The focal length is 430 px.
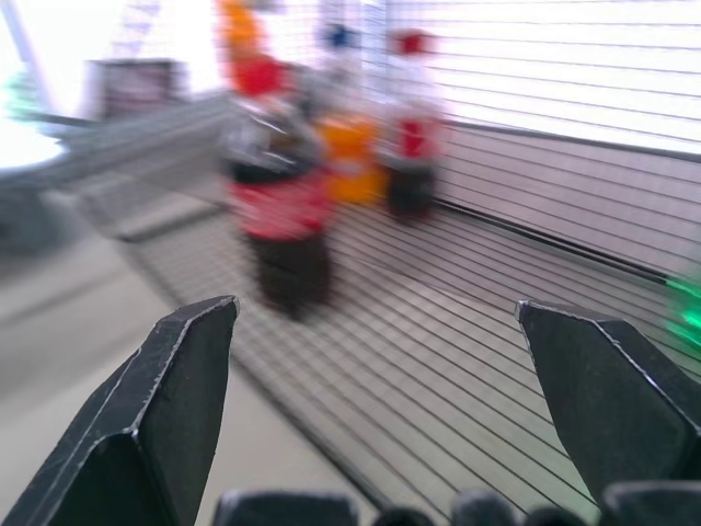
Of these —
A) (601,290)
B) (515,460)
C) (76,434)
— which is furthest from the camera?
(601,290)

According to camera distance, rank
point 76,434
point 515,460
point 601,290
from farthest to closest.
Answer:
point 601,290 → point 515,460 → point 76,434

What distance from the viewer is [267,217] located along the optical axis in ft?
0.84

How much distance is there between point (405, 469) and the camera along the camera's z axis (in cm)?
20.3

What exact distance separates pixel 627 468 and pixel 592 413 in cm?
1.0

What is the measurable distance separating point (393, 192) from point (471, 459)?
0.798 ft

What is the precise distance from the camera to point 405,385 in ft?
0.81

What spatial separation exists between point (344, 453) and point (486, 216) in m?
0.27

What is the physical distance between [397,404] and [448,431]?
0.100ft

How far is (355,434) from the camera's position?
220 millimetres

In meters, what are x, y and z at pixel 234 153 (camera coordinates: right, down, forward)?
(-0.064, -0.064, 0.252)

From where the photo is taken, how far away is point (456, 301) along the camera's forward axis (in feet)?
1.02

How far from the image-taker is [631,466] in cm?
6.8

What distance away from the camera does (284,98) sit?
0.780ft

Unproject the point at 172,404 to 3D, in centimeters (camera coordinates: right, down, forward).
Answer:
(-2.6, 2.2, 6.6)

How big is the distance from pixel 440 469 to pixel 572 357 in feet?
0.47

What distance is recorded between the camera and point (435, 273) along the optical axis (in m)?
0.34

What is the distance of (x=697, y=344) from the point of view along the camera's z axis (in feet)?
0.82

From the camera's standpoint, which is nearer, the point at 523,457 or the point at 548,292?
the point at 523,457

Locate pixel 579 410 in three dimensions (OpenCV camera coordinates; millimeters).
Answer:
(44, 28, 81)

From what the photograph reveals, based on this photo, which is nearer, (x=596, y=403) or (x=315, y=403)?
(x=596, y=403)

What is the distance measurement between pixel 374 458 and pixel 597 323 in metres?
0.16

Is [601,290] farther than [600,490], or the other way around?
[601,290]
